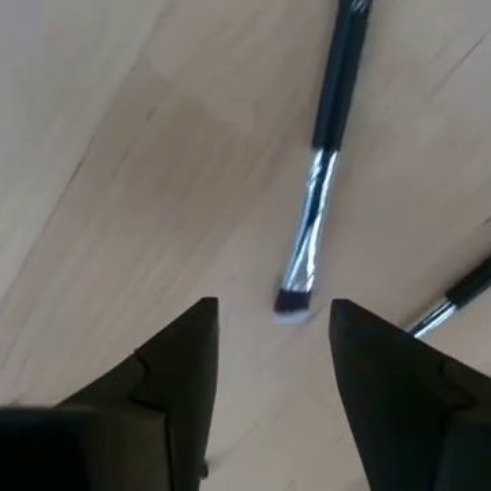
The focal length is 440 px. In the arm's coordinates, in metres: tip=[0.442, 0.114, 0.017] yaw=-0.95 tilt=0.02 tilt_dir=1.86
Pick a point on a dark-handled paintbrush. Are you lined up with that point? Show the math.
Dark-handled paintbrush: pixel (322, 150)
Where the gripper would land: (275, 274)
Gap right in the picture ~ 0.011 m
Gap up in the picture ~ 0.038 m
Picture right, in the arm's axes = (cos(yaw), sin(yaw)) = (cos(-0.95), sin(-0.95)) = (0.582, -0.813)
Picture up, in the arm's axes = (-sin(yaw), cos(yaw)) = (0.813, 0.582)
Move = gap right * picture right + gap up * picture up = 0.011 * (0.582, -0.813) + 0.038 * (0.813, 0.582) = (0.037, 0.013) m
Goal = tip + move = (0.442, 0.114) + (0.037, 0.013) = (0.479, 0.127) m
Distance to move = sqrt(0.037**2 + 0.013**2) = 0.039 m
Lined up (within 0.02 m)? 0.039 >= 0.02, so no
